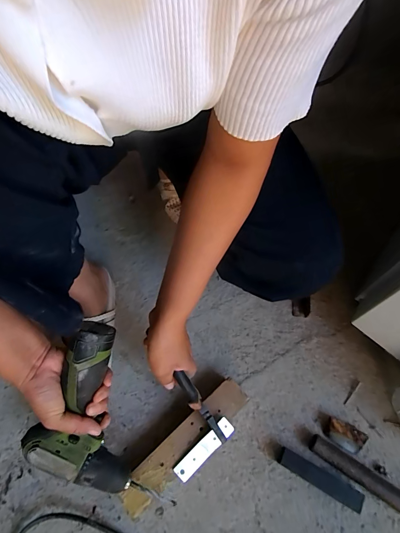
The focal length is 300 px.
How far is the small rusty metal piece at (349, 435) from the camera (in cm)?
47.8
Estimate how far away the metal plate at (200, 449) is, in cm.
44.1
